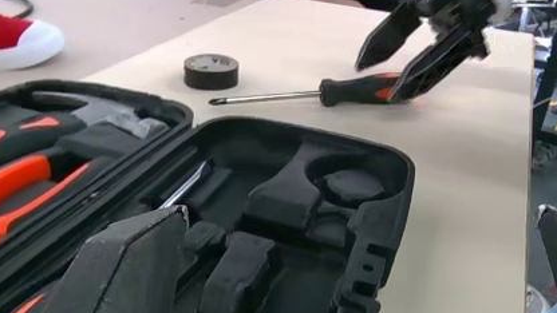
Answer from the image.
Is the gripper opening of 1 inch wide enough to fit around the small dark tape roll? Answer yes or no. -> no
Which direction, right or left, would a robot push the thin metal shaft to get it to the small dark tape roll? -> left
